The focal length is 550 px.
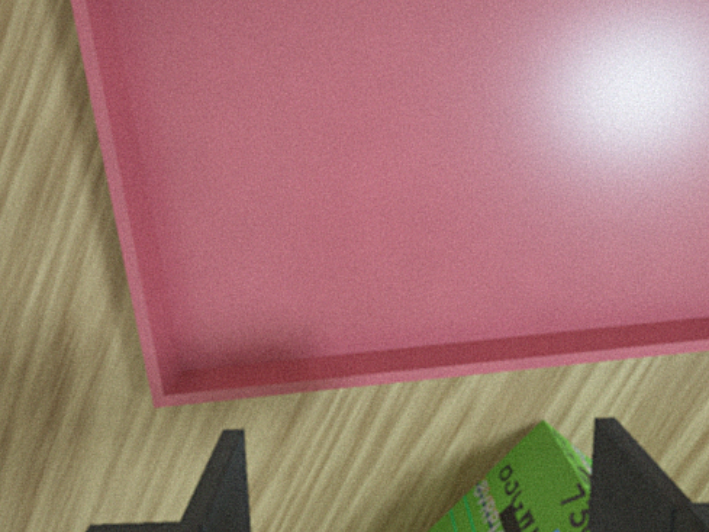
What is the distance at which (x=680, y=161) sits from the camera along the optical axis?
187mm

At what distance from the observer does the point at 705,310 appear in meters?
0.200

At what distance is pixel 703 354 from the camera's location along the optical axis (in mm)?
208

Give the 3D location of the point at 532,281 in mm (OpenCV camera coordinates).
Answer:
(65, 6, 198)

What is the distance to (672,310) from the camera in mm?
200

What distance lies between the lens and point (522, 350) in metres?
0.192

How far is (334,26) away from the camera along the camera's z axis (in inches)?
6.99

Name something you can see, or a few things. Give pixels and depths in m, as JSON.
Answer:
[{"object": "tray", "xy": [466, 134], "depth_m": 0.185}]

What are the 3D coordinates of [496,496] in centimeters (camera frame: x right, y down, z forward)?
(5.3, 8.5, 20.7)

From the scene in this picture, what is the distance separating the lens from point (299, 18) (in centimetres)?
17.7

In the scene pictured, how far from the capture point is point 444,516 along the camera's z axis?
22.5 centimetres

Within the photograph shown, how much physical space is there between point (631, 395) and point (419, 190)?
0.381ft

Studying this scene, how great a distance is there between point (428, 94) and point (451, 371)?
9.3cm
